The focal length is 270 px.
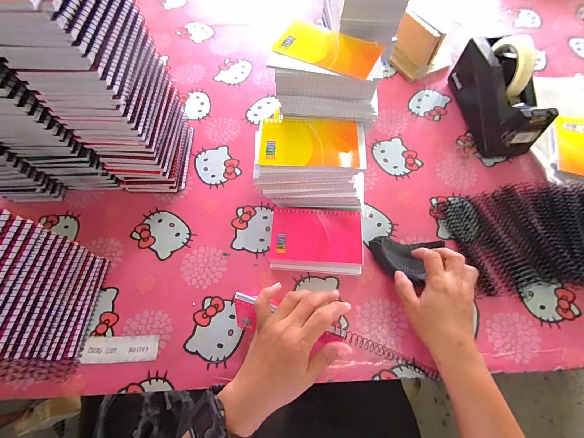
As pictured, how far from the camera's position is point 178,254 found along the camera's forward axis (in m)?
0.422

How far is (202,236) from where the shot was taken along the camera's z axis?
431 mm

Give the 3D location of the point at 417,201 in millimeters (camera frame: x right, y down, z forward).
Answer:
(207, -28, 455)

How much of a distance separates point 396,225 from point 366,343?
0.183m

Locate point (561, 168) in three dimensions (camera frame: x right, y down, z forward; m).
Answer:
(0.457, -0.086, 0.467)

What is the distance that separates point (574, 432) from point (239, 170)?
4.923 feet

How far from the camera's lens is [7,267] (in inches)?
10.60

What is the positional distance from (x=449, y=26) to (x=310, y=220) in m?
0.628

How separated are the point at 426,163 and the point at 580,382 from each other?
1.277 meters

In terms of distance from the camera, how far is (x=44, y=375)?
0.316 metres

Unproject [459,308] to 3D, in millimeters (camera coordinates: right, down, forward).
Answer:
(194, 103, 317)

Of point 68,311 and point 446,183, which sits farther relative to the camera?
point 446,183

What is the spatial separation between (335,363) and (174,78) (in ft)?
2.005

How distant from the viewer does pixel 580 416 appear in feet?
3.312

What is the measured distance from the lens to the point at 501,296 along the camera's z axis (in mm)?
379

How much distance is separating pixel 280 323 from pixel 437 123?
0.476 m

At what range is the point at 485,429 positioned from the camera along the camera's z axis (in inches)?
10.81

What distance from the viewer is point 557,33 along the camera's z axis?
636 mm

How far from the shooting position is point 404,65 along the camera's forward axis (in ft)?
1.892

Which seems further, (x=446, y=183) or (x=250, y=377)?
(x=446, y=183)

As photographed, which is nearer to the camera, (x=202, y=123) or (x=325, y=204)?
(x=325, y=204)

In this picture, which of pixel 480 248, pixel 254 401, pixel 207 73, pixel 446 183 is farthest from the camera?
pixel 207 73

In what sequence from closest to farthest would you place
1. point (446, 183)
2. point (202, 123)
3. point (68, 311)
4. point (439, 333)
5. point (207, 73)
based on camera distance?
point (439, 333)
point (68, 311)
point (446, 183)
point (202, 123)
point (207, 73)
